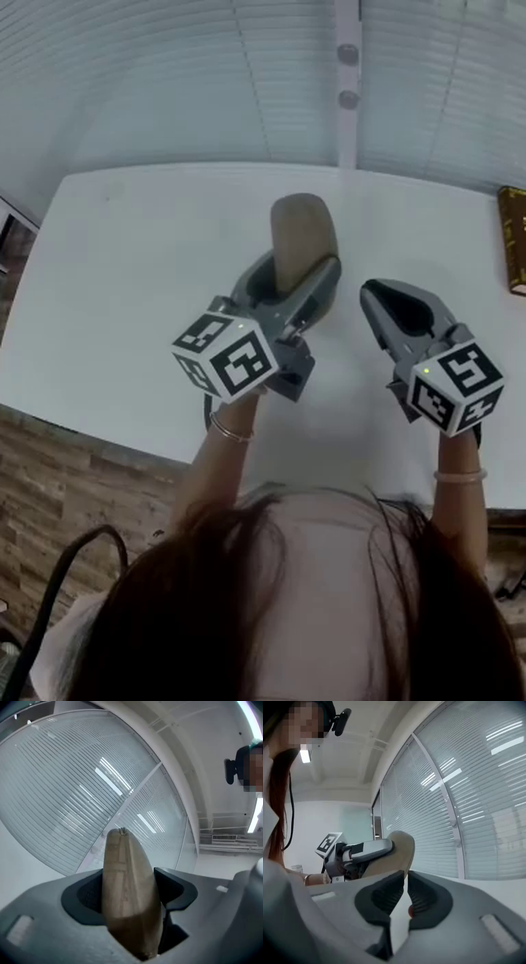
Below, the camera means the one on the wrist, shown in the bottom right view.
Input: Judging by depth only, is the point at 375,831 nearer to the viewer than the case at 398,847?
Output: nope
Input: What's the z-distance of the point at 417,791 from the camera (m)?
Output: Looks like 0.576 metres.
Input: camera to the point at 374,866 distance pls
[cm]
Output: 14.2 centimetres from the camera.
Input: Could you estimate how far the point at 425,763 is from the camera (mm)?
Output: About 467 millimetres.
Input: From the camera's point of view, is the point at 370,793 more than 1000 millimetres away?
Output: yep
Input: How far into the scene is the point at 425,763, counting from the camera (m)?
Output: 0.472 metres or so.
